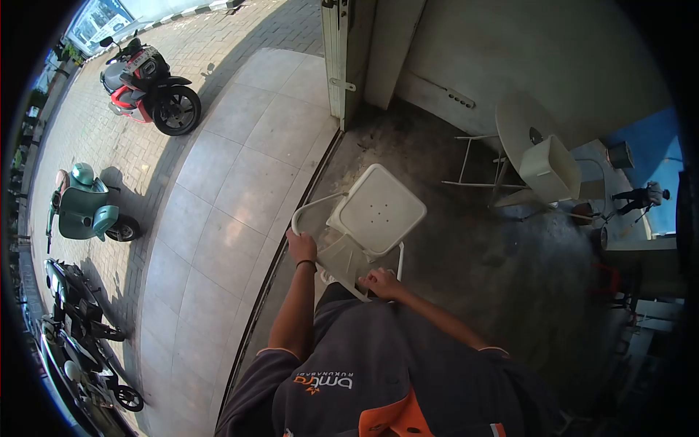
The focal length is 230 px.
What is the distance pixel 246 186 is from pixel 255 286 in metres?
0.696

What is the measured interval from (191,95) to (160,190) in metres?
0.902

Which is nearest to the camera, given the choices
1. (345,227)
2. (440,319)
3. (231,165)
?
(440,319)

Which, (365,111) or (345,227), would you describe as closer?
(345,227)

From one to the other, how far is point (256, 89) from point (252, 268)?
1430 mm

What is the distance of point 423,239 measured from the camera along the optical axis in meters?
1.552

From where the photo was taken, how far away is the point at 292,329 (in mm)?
410

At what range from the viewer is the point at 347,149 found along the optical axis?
4.881ft

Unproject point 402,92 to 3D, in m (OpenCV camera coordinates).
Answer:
(0.391, -0.962, 1.434)

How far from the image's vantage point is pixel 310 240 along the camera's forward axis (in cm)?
57.2

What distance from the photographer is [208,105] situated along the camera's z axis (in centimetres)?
154.9

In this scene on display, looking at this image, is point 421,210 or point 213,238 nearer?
point 421,210

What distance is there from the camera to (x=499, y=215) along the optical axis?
147.4cm

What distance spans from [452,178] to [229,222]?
162.1 centimetres

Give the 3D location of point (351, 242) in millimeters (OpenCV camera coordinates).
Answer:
(6, 86, 993)

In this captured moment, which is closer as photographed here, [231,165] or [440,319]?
[440,319]

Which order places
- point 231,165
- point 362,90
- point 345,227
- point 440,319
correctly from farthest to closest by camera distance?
1. point 231,165
2. point 362,90
3. point 345,227
4. point 440,319

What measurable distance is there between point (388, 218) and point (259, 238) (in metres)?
0.892

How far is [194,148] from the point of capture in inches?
57.93

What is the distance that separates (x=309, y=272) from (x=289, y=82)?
5.381 ft

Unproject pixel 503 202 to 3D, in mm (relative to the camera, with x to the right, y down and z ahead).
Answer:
(1107, -149, 1349)

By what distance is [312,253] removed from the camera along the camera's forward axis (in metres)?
0.571

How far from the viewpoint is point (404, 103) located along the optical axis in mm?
1490
